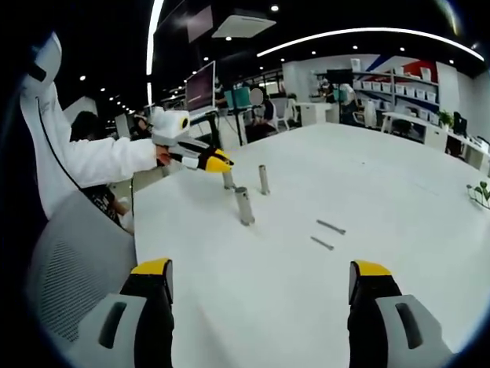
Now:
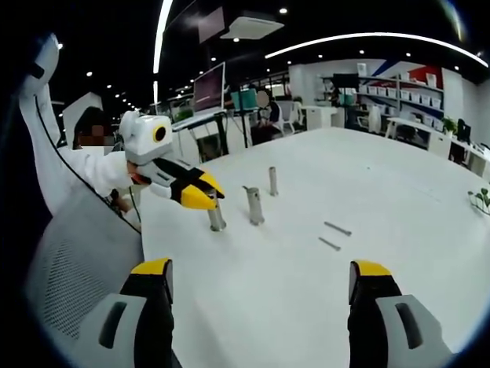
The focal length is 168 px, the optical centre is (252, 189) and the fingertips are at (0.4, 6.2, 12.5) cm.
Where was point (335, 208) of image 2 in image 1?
[329, 206]
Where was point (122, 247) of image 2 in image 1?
[115, 250]
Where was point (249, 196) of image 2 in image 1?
[238, 195]
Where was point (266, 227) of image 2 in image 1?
[257, 227]
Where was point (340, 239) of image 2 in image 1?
[334, 237]
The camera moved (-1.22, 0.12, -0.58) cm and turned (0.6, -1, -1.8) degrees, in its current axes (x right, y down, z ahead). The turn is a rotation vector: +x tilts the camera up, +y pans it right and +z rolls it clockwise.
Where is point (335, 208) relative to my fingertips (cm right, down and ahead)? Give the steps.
Same point in image 1: (329, 206)
Lens distortion: small
Without the rotation = (329, 206) rotated by (-0.6, 1, 1.8) degrees = (332, 210)
Parallax in x = 332 - 335 = -3 px, too small to triangulate
Estimated depth ≈ 29.1 cm
Right of the camera ≈ 15.8 cm
Down from the camera ≈ 3.6 cm
Offset = (right, down, depth) - fingertips = (15.8, 3.6, 29.1) - (0.4, 6.2, 12.5) = (15.4, -2.6, 16.6) cm
Would closing now pinch that exact spot? no
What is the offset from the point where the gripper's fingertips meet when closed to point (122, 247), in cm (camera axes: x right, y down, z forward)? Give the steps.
Same point in image 1: (115, 250)
Lens distortion: too large to triangulate
Estimated depth ≈ 21.9 cm
Right of the camera ≈ -23.4 cm
Down from the camera ≈ 10.3 cm
Offset = (right, down, depth) - fingertips = (-23.4, 10.3, 21.9) - (0.4, 6.2, 12.5) = (-23.8, 4.1, 9.4) cm
Would closing now pinch that exact spot? no
